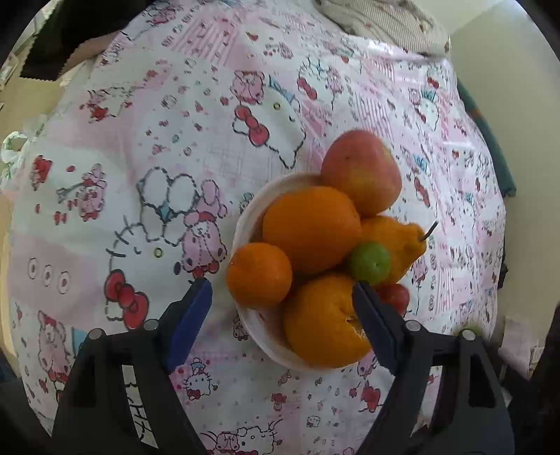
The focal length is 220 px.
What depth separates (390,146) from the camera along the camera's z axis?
0.346 meters

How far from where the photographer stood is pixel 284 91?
26.2 cm

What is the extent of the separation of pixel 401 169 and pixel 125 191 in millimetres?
404

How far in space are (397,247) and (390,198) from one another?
44 millimetres

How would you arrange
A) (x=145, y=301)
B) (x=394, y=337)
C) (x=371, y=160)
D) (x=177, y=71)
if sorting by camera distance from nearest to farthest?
(x=394, y=337)
(x=145, y=301)
(x=371, y=160)
(x=177, y=71)

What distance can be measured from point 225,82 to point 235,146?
0.099 meters

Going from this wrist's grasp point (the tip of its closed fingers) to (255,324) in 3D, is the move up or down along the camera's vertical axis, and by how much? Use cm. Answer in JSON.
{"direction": "down", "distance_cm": 4.1}

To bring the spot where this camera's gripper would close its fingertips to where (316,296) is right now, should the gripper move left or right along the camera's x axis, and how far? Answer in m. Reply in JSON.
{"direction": "right", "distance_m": 0.026}

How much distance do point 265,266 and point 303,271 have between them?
0.146ft

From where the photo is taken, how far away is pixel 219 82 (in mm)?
212

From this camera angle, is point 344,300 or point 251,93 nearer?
point 344,300

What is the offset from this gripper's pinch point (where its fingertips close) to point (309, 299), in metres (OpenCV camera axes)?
(0.020, 0.019, 0.017)

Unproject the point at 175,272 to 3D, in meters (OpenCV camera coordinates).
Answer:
(-0.081, 0.037, 0.150)

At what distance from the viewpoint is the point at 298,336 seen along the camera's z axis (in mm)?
141

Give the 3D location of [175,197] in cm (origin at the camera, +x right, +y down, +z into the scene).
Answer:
(-8.8, -2.2, 16.3)

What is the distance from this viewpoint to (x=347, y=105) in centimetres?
33.1

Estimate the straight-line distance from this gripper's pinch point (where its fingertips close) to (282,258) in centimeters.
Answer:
1.5

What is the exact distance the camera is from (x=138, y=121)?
0.156 meters

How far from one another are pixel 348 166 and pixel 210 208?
0.120 m

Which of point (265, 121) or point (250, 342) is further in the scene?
point (265, 121)

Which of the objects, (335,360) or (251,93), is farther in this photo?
(251,93)

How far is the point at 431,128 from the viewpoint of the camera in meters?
0.512

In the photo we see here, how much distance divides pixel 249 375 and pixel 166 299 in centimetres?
9.5

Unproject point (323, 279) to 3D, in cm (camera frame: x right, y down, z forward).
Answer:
(3.2, 4.2, 15.9)

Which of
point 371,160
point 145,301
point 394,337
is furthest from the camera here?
point 371,160

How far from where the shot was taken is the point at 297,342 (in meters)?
0.142

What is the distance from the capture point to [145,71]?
0.544 feet
